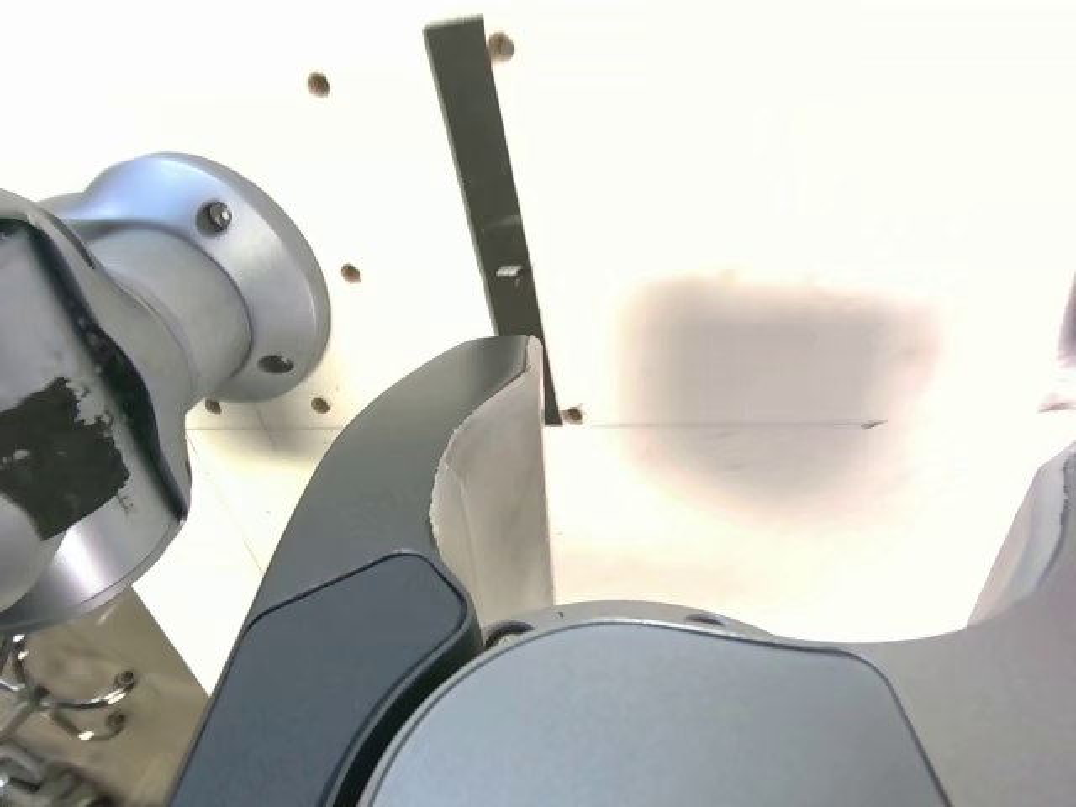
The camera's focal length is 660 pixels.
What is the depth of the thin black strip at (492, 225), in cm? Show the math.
True size ≈ 1.9 cm
Edges: (471, 231), (522, 218)
Size in the image = sqrt((522 - 471)^2 + (231 - 218)^2) = 53 px
Distance from the camera = focal length * true size / size in the image = 660 * 1.9 / 53 = 23.7 cm
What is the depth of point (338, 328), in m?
0.270
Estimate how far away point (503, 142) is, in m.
0.214
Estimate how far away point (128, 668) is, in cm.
205.1
